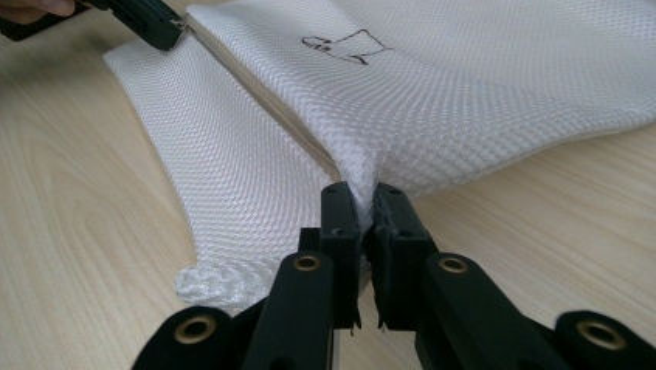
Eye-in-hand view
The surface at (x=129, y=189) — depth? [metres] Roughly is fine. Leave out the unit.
0.21
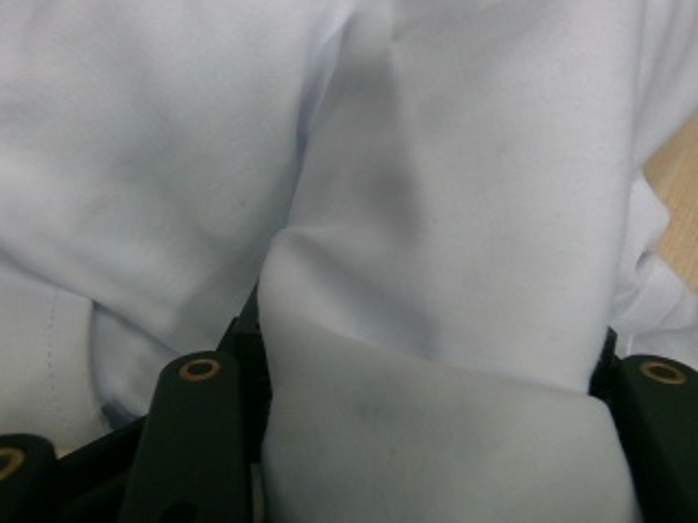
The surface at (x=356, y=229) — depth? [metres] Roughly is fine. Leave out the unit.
0.08
